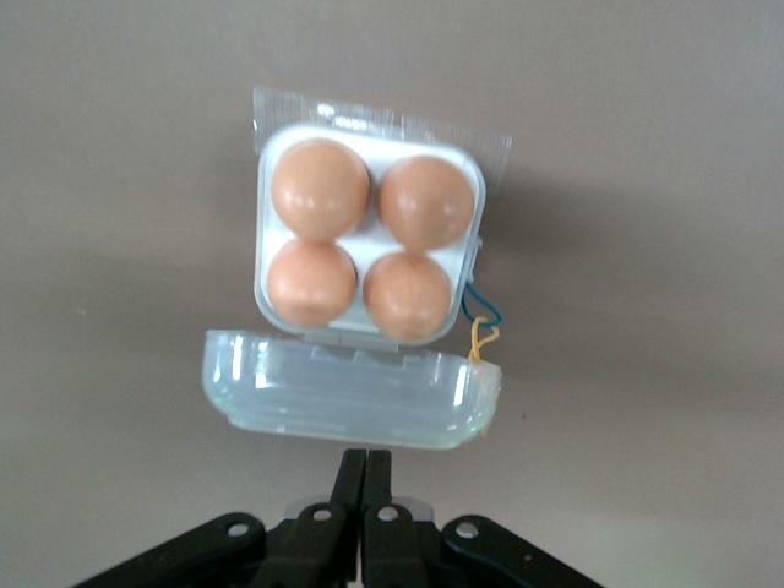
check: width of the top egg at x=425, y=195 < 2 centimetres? no
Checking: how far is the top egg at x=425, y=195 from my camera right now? Somewhere near 19.9 centimetres.
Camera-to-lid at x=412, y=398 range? About 24.4 centimetres.
